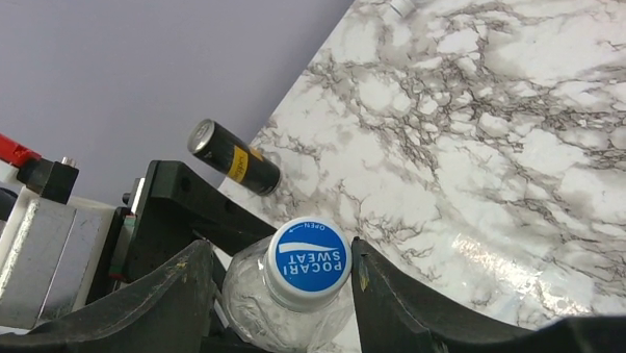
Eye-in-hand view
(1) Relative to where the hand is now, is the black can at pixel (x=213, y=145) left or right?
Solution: left
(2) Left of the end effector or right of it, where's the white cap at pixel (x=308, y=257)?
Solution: right
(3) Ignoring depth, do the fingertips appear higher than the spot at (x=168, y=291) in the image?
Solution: yep
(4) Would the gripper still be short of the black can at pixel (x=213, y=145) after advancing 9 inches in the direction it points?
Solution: yep
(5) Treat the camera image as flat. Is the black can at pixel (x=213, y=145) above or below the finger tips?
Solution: above
